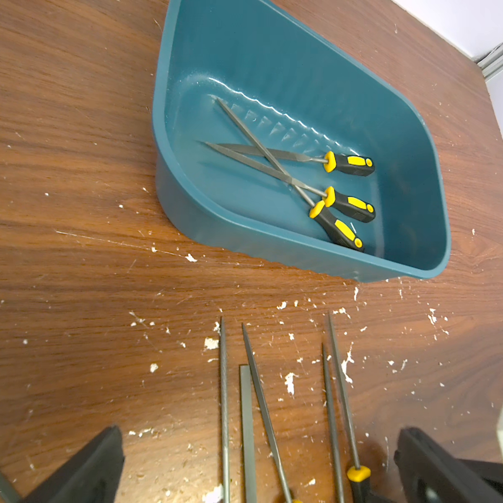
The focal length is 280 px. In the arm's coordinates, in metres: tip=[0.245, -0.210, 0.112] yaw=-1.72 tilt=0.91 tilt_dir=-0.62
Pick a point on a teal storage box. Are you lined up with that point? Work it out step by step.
Teal storage box: at (241, 53)
Going straight down, the gripper lands at: (180, 406)
Offset right in the image ≈ 0.017 m
Offset up in the image ≈ 0.238 m
Image right, in the arm's axes = (cos(yaw), sin(yaw)) = (cos(-1.72), sin(-1.72)) = (-0.149, -0.989)
Image up, in the arm's axes = (-sin(yaw), cos(yaw)) = (0.989, -0.149)
Move = offset right × image right + offset up × image up = 0.017 × (-0.149, -0.989) + 0.238 × (0.989, -0.149) = (0.233, -0.052) m
Target = tip + move = (0.245, -0.210) + (0.233, -0.052) = (0.478, -0.262) m
Length of the move = √(0.233² + (-0.052)²) = 0.239 m
Lined up (within 0.02 m)? 0.239 ≥ 0.02, so no
